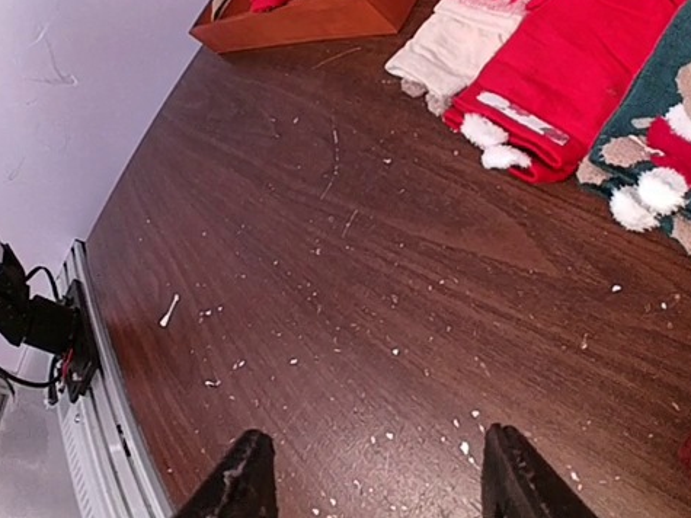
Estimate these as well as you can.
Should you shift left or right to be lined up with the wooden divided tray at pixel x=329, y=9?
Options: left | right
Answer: left
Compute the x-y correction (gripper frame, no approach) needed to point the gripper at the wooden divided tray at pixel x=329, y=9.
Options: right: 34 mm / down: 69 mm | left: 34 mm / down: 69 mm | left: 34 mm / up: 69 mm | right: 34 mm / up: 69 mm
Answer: left: 34 mm / up: 69 mm
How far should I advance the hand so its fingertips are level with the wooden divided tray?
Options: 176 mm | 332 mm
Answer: 332 mm
